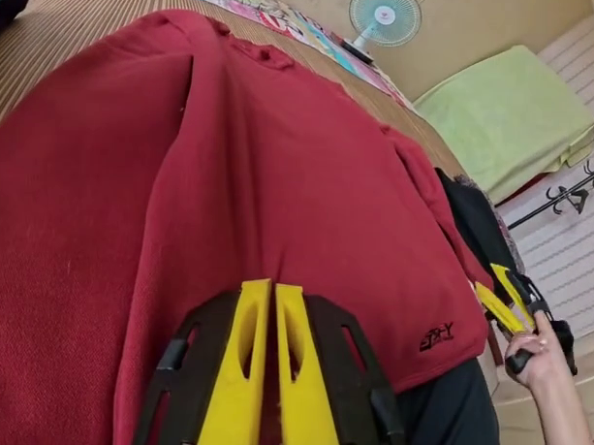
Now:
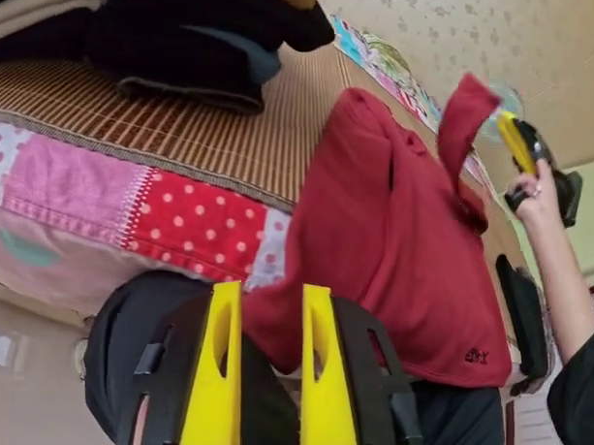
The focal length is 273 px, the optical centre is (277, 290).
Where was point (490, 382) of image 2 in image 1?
[464, 356]
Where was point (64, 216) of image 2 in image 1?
out of view
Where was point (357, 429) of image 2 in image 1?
on the gripper
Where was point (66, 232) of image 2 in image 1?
out of view
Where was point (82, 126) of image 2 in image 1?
out of view
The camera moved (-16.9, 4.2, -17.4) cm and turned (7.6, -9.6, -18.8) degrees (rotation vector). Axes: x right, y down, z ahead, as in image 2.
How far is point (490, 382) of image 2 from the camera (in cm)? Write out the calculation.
Same point in image 1: (464, 356)
Lens distortion: too large to triangulate
Depth by eye ≈ 44.5 cm
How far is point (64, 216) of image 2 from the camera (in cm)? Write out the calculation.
Same point in image 1: out of view, so can't triangulate
Depth by eye ≈ 18.7 cm
